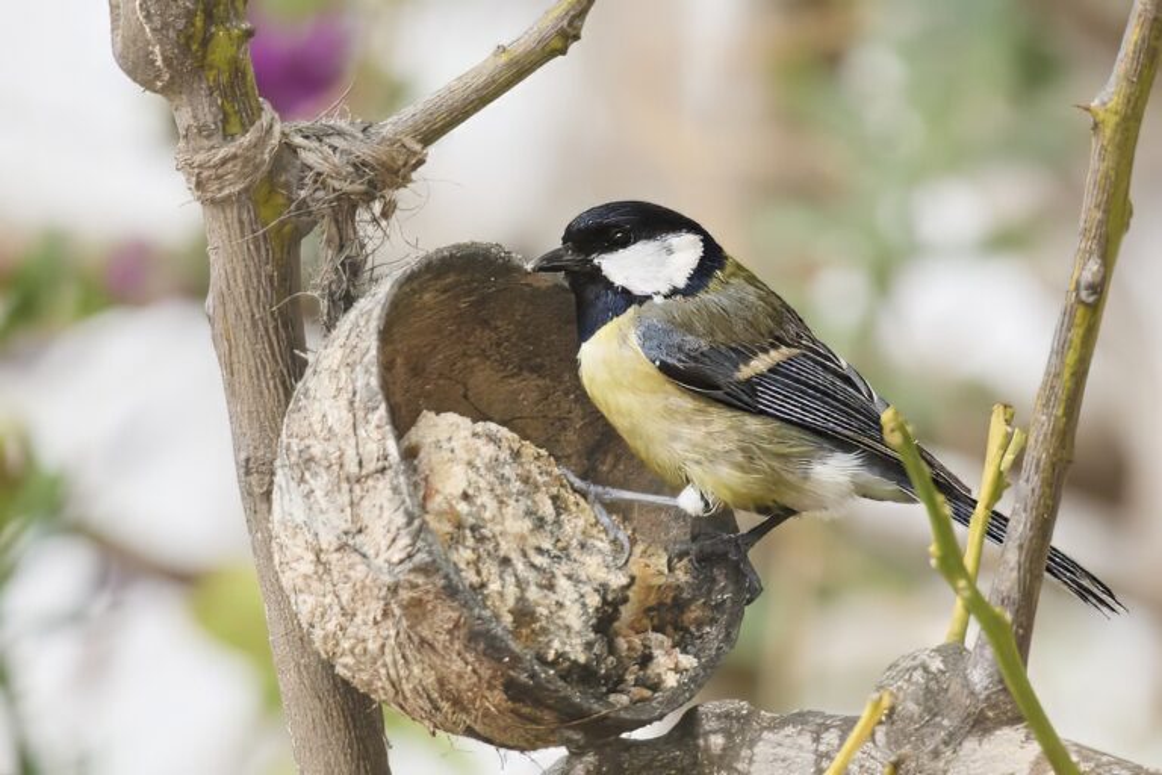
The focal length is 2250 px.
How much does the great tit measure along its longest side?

About 144 mm

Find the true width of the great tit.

About 53 mm

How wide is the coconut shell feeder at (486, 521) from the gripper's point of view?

About 94 mm

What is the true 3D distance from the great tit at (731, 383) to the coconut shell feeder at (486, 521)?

About 75 mm

